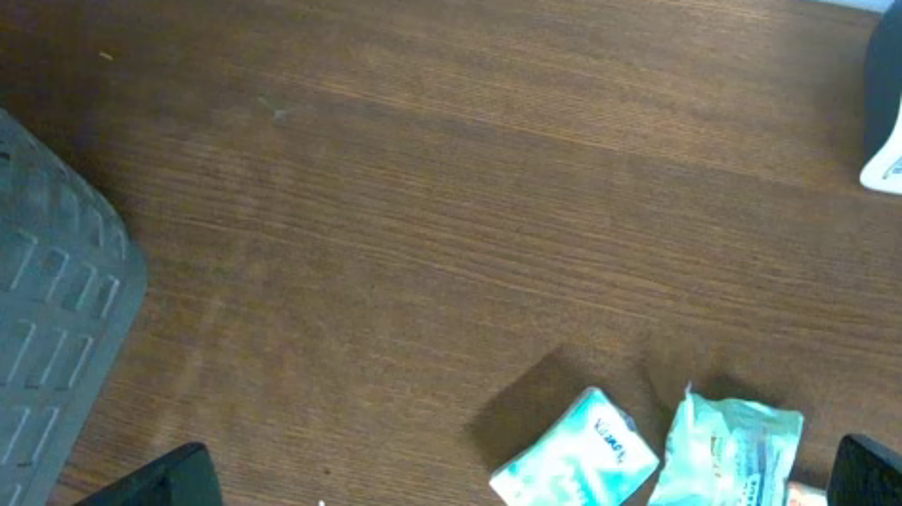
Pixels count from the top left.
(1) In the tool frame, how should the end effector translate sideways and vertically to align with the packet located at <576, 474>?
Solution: right: 2.5 centimetres / down: 16.8 centimetres
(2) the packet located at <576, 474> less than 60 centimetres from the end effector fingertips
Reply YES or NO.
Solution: YES
